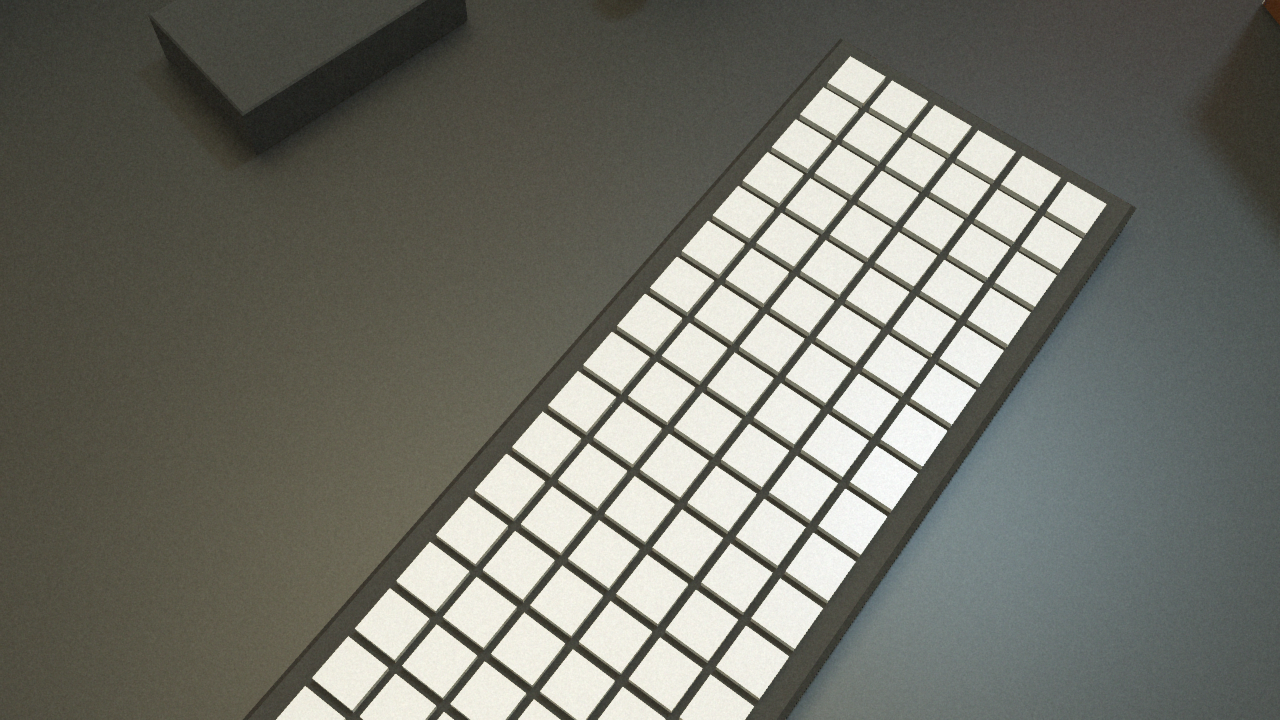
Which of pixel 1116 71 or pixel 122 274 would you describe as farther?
pixel 1116 71

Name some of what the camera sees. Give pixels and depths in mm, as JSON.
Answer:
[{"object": "keyboard", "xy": [731, 430], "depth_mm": 451}]

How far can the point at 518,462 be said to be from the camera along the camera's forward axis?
0.44 m

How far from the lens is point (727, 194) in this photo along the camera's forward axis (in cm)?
49.7

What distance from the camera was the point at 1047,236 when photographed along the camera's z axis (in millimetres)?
490

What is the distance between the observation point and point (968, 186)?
499mm

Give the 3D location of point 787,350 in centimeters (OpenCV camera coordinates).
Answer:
(5.0, -0.3, 46.5)

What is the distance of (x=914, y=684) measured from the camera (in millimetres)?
431

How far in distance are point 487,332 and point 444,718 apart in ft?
0.46

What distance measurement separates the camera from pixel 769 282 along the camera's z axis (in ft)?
1.57

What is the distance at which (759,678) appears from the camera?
0.41m

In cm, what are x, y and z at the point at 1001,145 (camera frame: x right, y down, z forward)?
(13.5, -8.0, 50.8)

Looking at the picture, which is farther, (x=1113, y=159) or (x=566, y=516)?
(x=1113, y=159)

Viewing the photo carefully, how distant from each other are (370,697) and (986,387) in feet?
0.74

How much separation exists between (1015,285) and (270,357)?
10.34 inches

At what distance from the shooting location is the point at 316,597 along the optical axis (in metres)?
0.44

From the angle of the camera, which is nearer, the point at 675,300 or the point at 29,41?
the point at 675,300

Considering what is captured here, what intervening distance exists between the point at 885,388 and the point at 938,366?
0.065 feet
